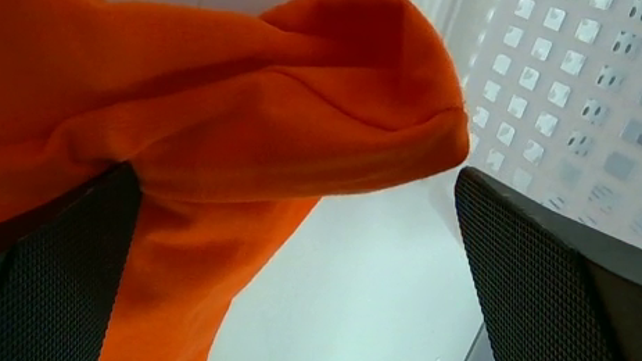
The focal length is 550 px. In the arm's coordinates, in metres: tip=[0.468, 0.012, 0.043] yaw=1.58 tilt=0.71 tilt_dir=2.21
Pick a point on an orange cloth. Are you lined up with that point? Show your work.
Orange cloth: at (6, 84)
Where the gripper would land if lowered vertically: (292, 176)
Gap right in the picture ≈ -0.061 m
Gap up in the picture ≈ 0.035 m
Picture right, in the arm's axes = (cos(yaw), sin(yaw)) = (cos(1.58), sin(1.58)) = (-0.009, 1.000)
Picture up, in the arm's axes = (-sin(yaw), cos(yaw)) = (-1.000, -0.009)
Move = gap right × picture right + gap up × picture up = -0.061 × (-0.009, 1.000) + 0.035 × (-1.000, -0.009) = (-0.034, -0.061) m
New position = tip + move = (0.468, 0.012) + (-0.034, -0.061) = (0.434, -0.049) m
Distance to move = √((-0.034)² + (-0.061)²) = 0.070 m
Lined up (within 0.02 m)? 0.070 ≥ 0.02, so no
